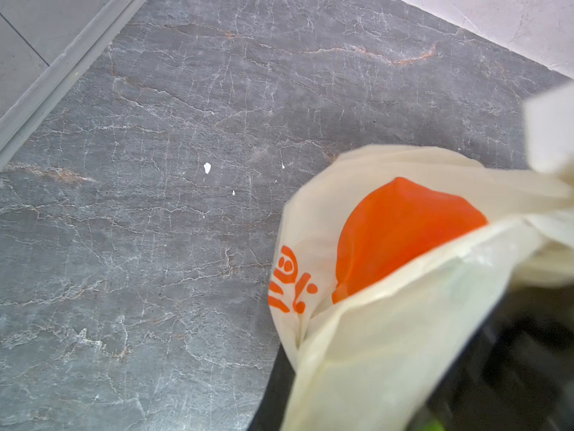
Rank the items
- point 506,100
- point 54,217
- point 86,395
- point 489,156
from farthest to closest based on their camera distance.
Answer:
point 506,100
point 489,156
point 54,217
point 86,395

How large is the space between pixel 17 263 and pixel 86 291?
0.181 ft

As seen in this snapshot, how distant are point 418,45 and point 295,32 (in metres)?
0.17

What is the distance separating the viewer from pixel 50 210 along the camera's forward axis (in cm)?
20.8

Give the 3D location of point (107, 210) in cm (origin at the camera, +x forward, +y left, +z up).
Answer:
(21.2, 15.0, 0.5)

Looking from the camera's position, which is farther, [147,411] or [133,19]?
[133,19]

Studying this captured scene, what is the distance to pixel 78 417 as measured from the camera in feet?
0.57

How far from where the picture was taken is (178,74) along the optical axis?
25.3 cm

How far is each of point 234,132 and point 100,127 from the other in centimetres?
12.1

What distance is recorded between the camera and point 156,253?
0.676ft

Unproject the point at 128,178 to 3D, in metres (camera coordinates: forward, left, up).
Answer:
(0.220, 0.139, 0.031)

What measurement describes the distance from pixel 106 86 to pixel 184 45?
87 mm

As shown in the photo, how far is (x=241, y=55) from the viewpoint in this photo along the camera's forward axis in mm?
267

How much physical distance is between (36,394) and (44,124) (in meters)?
0.20

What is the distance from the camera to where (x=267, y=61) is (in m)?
0.27

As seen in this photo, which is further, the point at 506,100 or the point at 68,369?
the point at 506,100

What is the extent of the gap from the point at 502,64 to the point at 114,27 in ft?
1.60

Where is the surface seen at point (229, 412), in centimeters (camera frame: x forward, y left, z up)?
(18.3, 4.1, -13.3)

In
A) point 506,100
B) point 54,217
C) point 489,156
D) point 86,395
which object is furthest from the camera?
point 506,100

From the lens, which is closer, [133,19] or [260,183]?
[260,183]

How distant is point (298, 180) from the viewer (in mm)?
234

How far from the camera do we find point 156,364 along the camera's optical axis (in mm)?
186

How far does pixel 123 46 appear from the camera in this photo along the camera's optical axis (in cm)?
25.6
